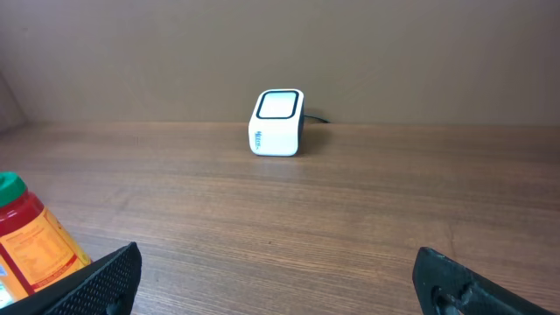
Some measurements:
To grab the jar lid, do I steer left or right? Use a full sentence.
The lateral correction needed for the jar lid is to the left.
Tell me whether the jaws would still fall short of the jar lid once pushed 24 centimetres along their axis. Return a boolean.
False
